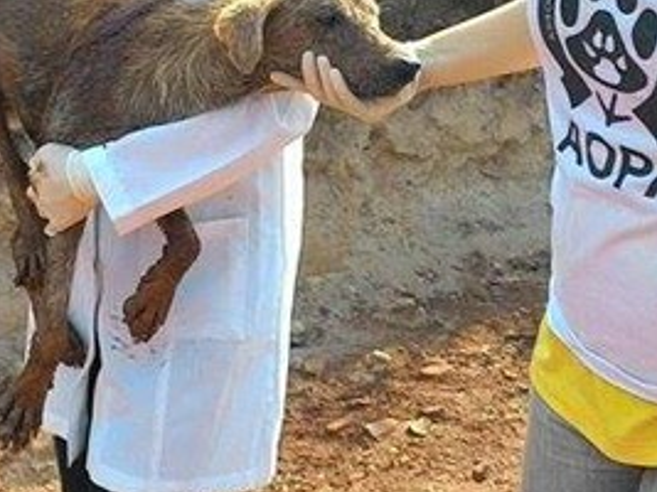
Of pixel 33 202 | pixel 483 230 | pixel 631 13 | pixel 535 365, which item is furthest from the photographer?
pixel 483 230

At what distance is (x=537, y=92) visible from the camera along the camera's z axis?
7198 mm

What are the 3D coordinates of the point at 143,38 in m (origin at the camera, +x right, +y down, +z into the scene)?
(-0.32, -0.37, 3.22)

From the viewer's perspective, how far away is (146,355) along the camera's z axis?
10.7 ft

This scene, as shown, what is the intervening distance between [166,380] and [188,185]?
0.39 meters

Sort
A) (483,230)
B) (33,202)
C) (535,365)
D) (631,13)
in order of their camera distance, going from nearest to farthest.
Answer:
(631,13) < (535,365) < (33,202) < (483,230)

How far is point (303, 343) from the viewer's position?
636 centimetres

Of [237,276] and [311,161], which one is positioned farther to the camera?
[311,161]

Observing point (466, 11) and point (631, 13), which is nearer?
point (631, 13)

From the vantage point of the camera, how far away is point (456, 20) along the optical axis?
7.29 m

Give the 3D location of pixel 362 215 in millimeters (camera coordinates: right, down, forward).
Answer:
(129, -115, 6793)

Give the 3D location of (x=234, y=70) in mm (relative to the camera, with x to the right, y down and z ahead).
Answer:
(-159, -301, 3111)

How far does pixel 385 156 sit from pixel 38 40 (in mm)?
3626

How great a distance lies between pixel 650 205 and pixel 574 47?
0.24 metres

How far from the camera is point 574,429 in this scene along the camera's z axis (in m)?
2.66

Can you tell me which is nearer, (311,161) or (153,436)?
(153,436)

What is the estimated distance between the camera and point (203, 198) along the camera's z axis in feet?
10.3

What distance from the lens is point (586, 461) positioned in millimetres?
2632

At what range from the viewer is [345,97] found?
2.99 metres

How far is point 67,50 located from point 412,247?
3.66m

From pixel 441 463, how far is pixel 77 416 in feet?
7.31

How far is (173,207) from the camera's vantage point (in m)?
3.07

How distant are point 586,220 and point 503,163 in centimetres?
472
